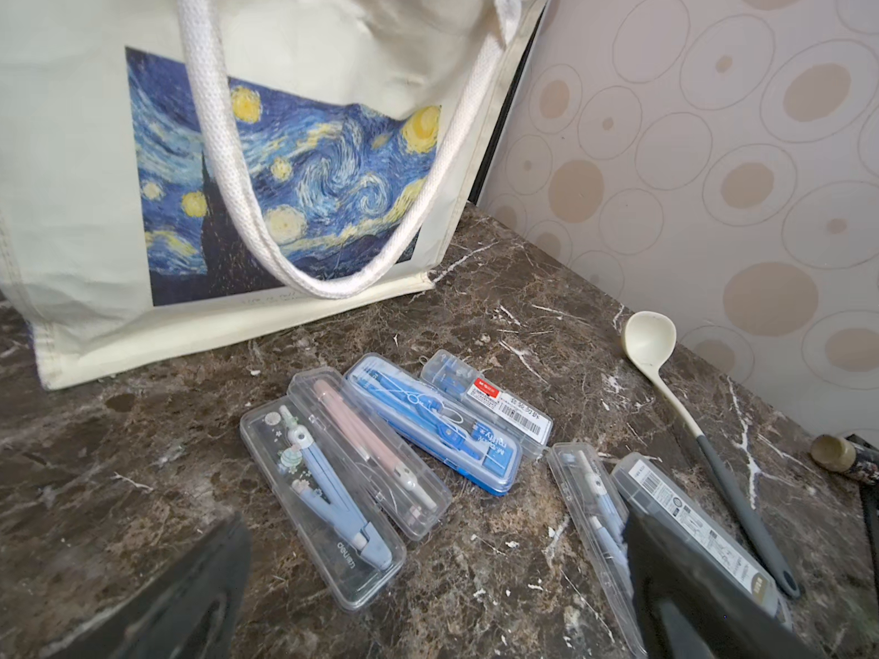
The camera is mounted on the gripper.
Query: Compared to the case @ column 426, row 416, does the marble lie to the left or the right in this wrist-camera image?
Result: Left
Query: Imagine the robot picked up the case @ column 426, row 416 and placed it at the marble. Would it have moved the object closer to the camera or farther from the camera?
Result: Closer
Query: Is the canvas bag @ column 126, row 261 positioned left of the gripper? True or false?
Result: True
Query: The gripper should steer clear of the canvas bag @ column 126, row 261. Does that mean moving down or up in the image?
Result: Down
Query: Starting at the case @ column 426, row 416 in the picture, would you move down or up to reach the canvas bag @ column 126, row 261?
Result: Up
